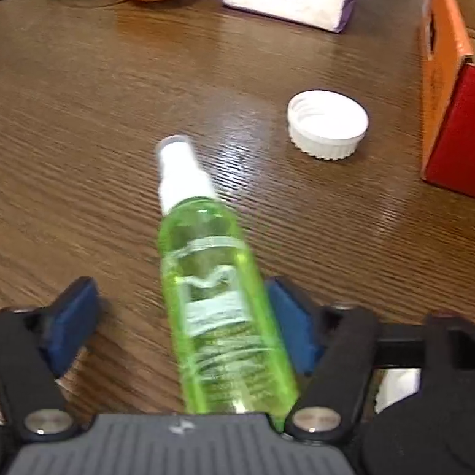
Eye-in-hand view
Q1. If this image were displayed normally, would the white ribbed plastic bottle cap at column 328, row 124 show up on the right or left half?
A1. right

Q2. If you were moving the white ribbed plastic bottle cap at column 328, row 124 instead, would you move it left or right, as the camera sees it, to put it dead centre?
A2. left

